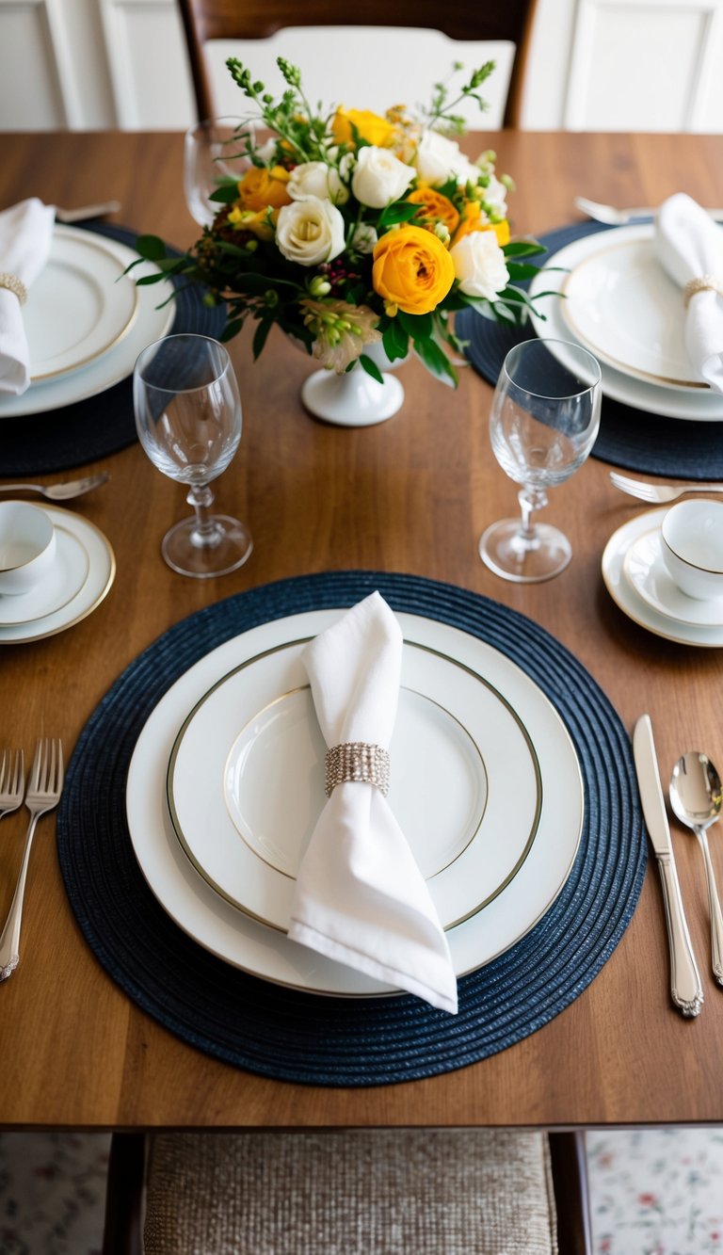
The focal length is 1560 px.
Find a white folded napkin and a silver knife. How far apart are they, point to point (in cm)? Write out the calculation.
White folded napkin: at (364, 829), depth ≈ 99.4 cm
Silver knife: at (668, 873), depth ≈ 103.4 cm
Difference across the image ≈ 20.4 cm
Depth difference = 103.4 − 99.4 = 4.0 cm
Total distance = √(difference across the image² + depth difference²) = √(20.4² + 4.0²) = 20.8 cm
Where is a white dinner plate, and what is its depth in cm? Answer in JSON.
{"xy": [270, 941], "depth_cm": 98.9}
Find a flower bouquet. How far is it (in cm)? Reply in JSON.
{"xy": [356, 231], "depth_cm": 119.9}
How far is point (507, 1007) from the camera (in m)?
0.978
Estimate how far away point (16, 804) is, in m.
1.080
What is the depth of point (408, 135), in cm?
126.0
